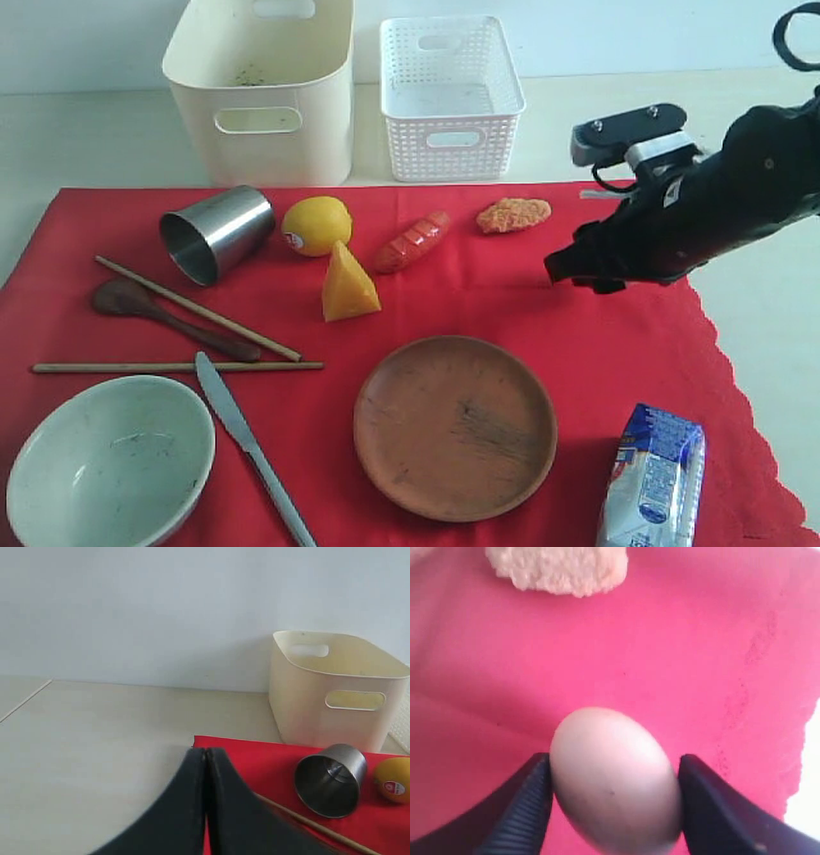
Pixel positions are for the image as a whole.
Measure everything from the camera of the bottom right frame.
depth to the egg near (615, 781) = 4 inches
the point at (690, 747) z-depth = 6 inches
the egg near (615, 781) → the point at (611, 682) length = 3 inches
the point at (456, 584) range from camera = 7 inches
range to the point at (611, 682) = 6 inches
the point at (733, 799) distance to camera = 3 inches
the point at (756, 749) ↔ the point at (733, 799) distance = 3 inches
